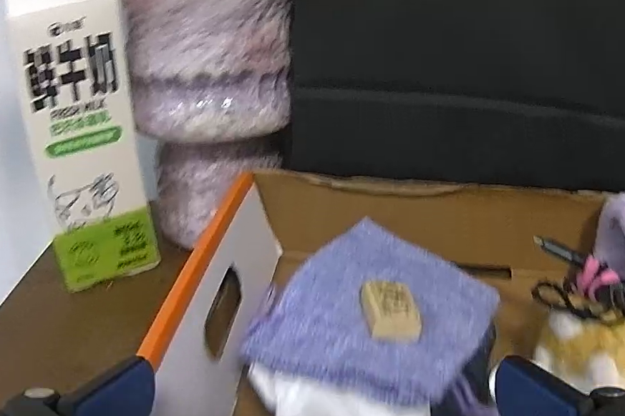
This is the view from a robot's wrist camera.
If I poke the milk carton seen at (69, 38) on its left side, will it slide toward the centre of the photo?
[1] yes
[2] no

[1] yes

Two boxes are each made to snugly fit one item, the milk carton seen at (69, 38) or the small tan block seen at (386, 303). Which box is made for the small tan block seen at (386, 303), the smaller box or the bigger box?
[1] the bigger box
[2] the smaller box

[2] the smaller box

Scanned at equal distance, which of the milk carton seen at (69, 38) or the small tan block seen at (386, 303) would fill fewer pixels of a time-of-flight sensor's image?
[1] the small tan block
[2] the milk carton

[1] the small tan block

